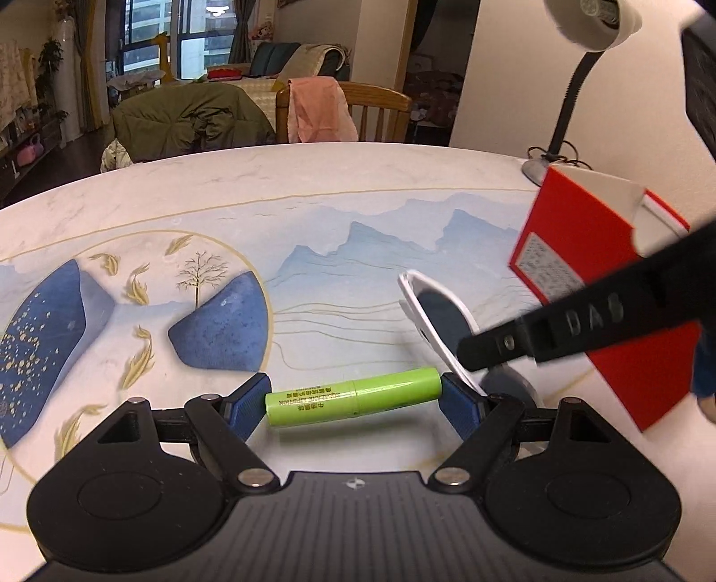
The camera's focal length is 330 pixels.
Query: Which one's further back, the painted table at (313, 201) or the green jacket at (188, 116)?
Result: Of the painted table at (313, 201) and the green jacket at (188, 116), the more remote from the camera is the green jacket.
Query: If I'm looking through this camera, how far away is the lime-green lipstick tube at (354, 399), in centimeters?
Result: Relative to the camera, the lime-green lipstick tube at (354, 399) sits at a depth of 13.6 centimeters.
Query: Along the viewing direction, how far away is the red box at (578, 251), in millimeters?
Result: From the viewpoint of this photo, the red box at (578, 251) is 222 millimeters away.
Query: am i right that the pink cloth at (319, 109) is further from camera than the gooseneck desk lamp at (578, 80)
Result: Yes
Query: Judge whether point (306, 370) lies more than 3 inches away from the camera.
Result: Yes
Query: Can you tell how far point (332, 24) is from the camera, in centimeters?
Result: Relative to the camera, point (332, 24) sits at a depth of 172.2 centimeters.
